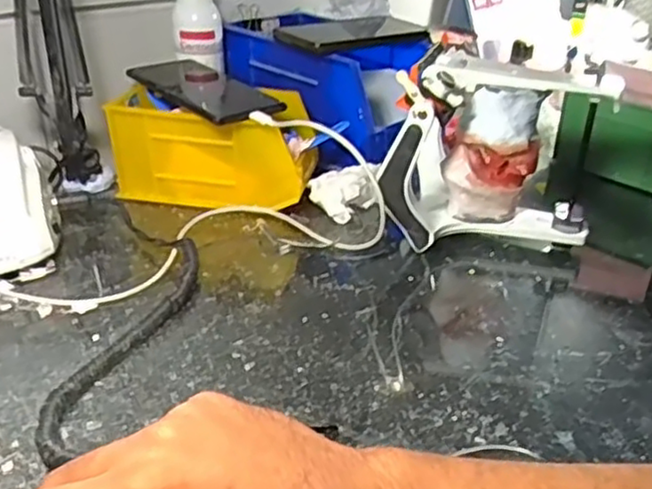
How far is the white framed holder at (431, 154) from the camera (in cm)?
57.3
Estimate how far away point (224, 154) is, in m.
0.602
